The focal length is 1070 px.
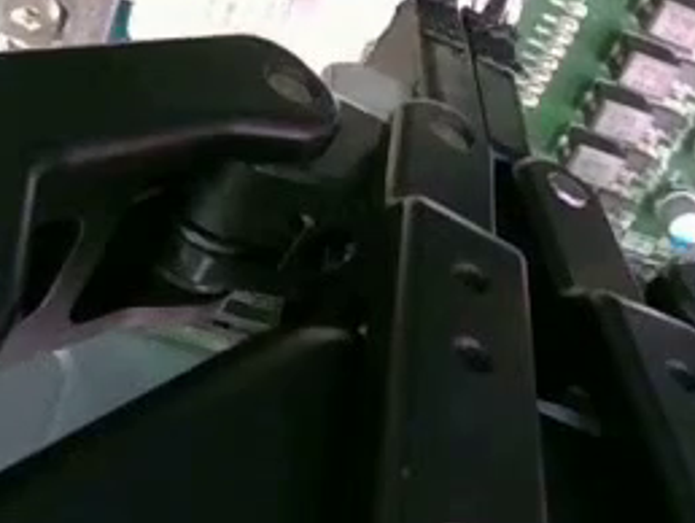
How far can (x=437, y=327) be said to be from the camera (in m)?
0.084

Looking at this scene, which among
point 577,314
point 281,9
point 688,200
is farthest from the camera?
point 688,200

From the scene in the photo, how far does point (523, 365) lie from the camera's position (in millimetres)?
85

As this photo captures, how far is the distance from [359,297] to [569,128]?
114mm

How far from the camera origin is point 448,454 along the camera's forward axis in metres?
0.073

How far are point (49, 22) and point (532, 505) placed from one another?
136mm

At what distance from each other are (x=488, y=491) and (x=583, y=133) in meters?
0.132

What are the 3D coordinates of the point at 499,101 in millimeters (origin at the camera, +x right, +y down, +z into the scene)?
(20, -21, 137)

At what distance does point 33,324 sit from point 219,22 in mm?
94

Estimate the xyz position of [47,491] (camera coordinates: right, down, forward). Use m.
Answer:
(-0.018, 0.014, 0.067)

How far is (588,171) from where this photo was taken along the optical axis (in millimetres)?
195

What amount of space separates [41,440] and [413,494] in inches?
5.75

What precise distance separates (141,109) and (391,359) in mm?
35

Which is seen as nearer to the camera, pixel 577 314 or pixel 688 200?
pixel 577 314

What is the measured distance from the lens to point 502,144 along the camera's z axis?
0.128 metres

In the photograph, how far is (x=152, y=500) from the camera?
0.227ft

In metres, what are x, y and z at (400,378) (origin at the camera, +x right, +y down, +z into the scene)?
(0.004, 0.008, 0.077)

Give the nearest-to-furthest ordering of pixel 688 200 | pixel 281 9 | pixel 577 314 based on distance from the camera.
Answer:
pixel 577 314
pixel 281 9
pixel 688 200

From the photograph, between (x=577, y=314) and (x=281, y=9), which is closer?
(x=577, y=314)

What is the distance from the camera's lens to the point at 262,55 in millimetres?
113

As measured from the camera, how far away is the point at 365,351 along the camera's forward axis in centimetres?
8.7

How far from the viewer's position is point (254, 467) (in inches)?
2.94
